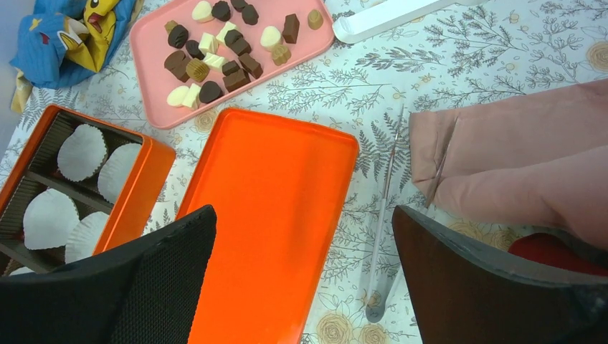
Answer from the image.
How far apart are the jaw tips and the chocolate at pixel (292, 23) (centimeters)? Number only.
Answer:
36.7
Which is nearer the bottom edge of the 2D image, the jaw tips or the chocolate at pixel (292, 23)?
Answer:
the jaw tips
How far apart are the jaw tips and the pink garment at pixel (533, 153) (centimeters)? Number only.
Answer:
30.6
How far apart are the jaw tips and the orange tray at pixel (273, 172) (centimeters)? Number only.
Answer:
26.0
